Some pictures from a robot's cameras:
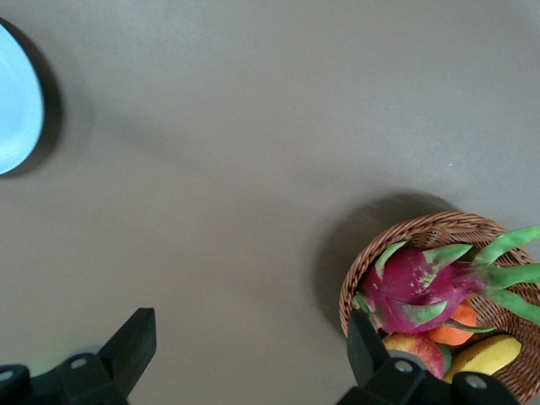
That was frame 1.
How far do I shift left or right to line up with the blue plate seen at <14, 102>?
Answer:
Maybe 11.8 inches to the left.
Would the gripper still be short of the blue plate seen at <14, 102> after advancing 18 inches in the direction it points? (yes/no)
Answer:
no
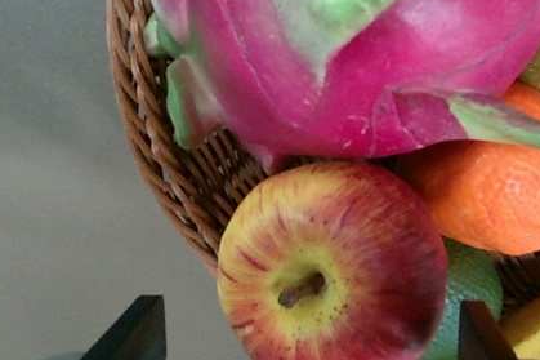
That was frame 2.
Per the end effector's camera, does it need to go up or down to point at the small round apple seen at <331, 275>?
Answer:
Up, in the image.
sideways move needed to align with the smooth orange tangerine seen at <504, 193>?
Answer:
From here, 2.6 inches to the right.
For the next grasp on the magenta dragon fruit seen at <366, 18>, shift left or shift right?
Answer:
I'm going with right.
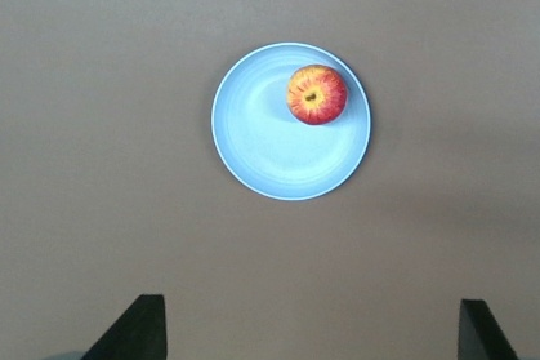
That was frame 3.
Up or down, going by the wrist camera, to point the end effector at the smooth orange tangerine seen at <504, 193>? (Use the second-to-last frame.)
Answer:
The gripper should go up.
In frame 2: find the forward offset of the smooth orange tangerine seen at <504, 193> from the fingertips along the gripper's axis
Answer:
0.4 inches along the approach axis.
